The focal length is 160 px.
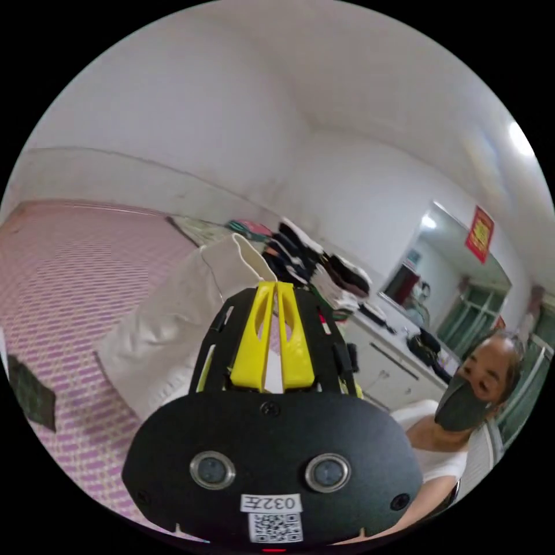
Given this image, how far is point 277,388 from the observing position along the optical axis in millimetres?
475
